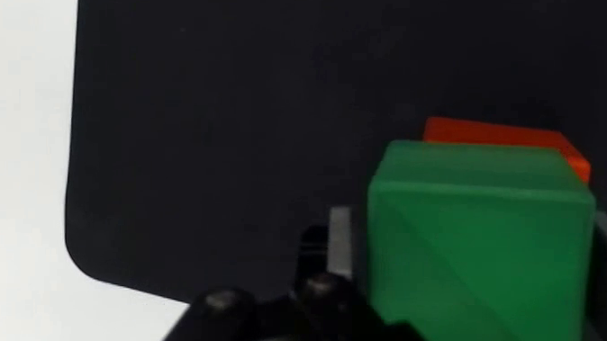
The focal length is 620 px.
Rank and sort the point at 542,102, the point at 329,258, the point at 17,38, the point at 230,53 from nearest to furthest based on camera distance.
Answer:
the point at 329,258
the point at 542,102
the point at 230,53
the point at 17,38

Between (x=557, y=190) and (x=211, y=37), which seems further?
(x=211, y=37)

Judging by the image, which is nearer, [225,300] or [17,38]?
[225,300]

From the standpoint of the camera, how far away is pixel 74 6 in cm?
25.8

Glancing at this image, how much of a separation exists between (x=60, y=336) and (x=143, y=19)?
0.515 feet

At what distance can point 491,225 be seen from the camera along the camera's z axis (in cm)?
13.6

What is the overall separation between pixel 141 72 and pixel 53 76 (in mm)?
41

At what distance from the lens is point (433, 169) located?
14.9cm

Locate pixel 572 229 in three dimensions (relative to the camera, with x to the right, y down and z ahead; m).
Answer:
(0.060, 0.013, 0.133)

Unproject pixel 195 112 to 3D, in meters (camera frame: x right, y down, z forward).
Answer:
(-0.044, -0.024, 0.256)

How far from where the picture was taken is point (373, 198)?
0.140 meters

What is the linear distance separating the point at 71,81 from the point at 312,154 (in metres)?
0.108

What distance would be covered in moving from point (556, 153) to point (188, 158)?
0.150 m

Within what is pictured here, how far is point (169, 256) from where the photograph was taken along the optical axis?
0.277 metres

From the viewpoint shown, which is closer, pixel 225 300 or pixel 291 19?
pixel 225 300

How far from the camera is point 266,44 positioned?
241 mm

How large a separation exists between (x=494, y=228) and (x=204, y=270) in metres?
0.166

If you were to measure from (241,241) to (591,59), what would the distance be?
6.13 inches

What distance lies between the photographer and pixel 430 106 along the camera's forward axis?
231 mm

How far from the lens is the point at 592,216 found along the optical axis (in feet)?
0.433

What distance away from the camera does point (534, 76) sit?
220mm

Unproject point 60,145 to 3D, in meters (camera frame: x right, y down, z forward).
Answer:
(-0.105, -0.011, 0.276)

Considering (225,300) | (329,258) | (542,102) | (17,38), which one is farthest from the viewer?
(17,38)
